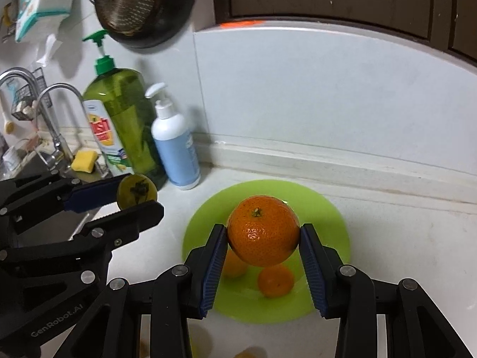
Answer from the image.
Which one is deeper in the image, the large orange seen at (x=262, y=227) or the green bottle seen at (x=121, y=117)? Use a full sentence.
Measured from the camera, the farther of the green bottle seen at (x=121, y=117) and the large orange seen at (x=262, y=227) is the green bottle.
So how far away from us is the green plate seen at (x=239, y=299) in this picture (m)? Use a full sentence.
The range from the camera to the green plate seen at (x=239, y=299) is 0.217m.
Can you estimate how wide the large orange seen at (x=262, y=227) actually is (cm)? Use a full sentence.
A grasp on the large orange seen at (x=262, y=227) requires a jaw opening of about 3.9cm.
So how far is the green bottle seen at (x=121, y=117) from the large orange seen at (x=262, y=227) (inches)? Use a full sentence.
The real-world distance between the green bottle seen at (x=121, y=117) and the large orange seen at (x=262, y=227) is approximately 11.0in.
